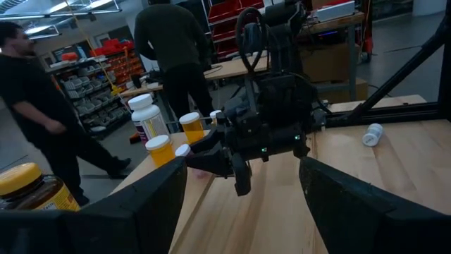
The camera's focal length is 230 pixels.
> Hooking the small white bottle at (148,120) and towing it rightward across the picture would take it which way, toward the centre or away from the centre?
toward the centre
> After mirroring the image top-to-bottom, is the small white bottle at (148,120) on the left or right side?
left
